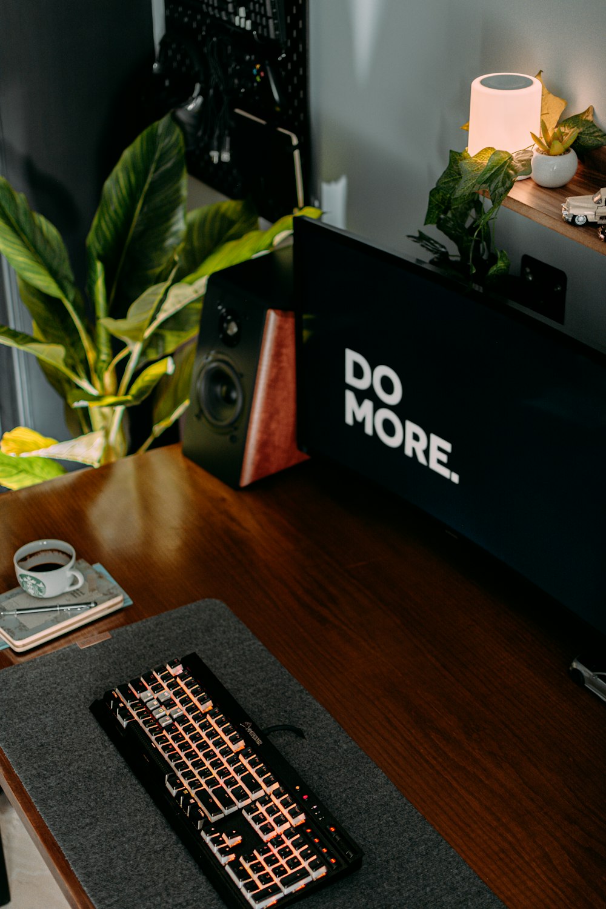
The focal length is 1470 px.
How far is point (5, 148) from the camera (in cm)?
233.7
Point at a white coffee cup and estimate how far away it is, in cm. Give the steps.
Location: (47, 568)
Opposite edges: (13, 559), (83, 577)
Span in the image = √((83 − 13)² + (577 − 559)²) = 72 px
Actual span ≈ 8.3 cm
Depth = focal length × actual span ÷ span in the image = 1470 × 8.3 ÷ 72 = 169.5 cm
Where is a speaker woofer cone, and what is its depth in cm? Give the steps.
Location: (220, 392)
Opposite edges: (216, 360), (225, 426)
Span in the image = √((225 − 216)² + (426 − 360)²) = 67 px
Actual span ≈ 8.6 cm
Depth = focal length × actual span ÷ span in the image = 1470 × 8.6 ÷ 67 = 188.7 cm
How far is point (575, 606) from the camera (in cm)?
158.7
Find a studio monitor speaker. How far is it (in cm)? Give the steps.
Location: (246, 374)
Opposite edges: (236, 487), (256, 260)
Span in the image = √((256 − 236)² + (487 − 260)²) = 228 px
Actual span ≈ 28.8 cm
Depth = focal length × actual span ÷ span in the image = 1470 × 28.8 ÷ 228 = 185.7 cm
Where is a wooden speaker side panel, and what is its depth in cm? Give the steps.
Location: (273, 403)
Opposite edges: (265, 474), (282, 311)
Span in the image = √((282 − 265)² + (474 − 311)²) = 164 px
Actual span ≈ 20.6 cm
Depth = focal length × actual span ÷ span in the image = 1470 × 20.6 ÷ 164 = 184.6 cm
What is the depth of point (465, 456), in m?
1.65
